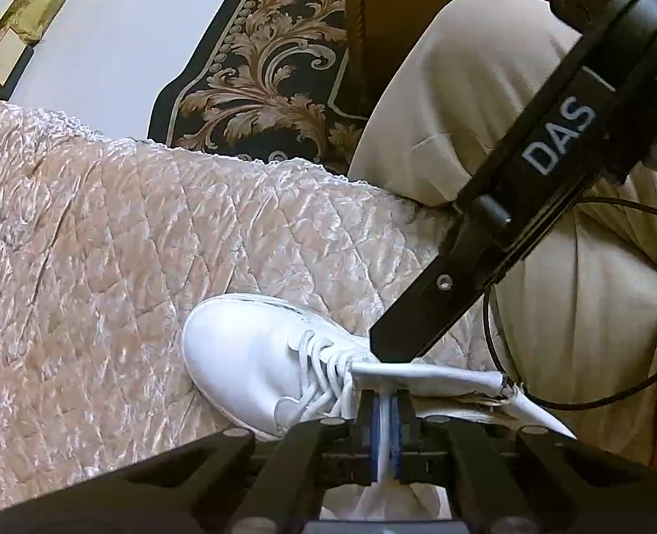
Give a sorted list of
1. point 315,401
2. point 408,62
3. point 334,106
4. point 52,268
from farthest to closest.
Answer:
point 334,106 → point 52,268 → point 408,62 → point 315,401

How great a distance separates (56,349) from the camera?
0.397m

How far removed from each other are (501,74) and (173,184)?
1.027 feet

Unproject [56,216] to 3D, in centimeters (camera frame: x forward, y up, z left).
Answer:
(43.3, 6.0, 31.1)

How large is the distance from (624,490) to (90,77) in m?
1.391

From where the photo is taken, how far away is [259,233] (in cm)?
38.3

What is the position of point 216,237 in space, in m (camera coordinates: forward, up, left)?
(0.387, 0.027, 0.101)

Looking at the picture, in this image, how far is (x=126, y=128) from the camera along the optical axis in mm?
988

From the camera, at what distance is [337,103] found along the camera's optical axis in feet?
2.870

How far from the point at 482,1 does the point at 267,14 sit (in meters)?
0.897

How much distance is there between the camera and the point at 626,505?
5.3cm

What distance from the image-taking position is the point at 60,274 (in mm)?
416

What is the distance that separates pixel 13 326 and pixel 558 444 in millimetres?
539

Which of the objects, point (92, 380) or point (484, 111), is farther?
point (92, 380)

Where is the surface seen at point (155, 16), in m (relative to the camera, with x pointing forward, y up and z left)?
(1.082, 0.733, 0.531)

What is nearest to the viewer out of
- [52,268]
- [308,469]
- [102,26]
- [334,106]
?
[308,469]

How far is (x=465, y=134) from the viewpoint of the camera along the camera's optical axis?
308 millimetres

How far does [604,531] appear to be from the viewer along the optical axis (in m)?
0.048

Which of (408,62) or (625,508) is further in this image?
(408,62)

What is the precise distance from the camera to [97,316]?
15.55 inches

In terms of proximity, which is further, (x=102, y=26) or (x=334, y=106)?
(x=102, y=26)

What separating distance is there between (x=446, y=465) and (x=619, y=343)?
22.4 centimetres

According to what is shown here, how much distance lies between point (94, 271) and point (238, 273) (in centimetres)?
16.8
